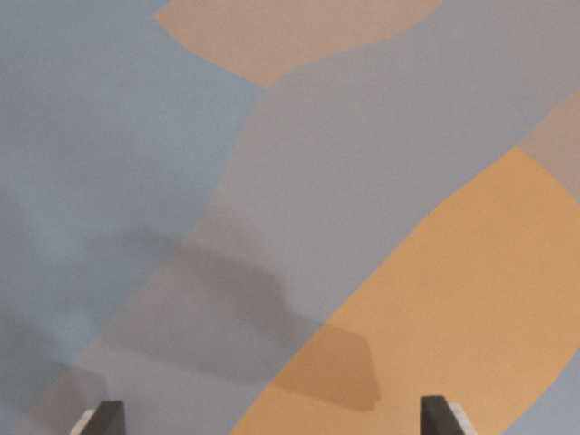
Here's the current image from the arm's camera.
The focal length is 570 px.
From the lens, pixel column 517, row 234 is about 0.177 metres away.
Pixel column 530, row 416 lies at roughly 0.169 metres from the camera.
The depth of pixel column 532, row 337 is 0.173 metres.
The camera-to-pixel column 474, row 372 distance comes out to 0.168 metres.
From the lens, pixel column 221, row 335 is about 0.156 metres away.
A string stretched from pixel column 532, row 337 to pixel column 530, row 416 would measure 0.023 metres.
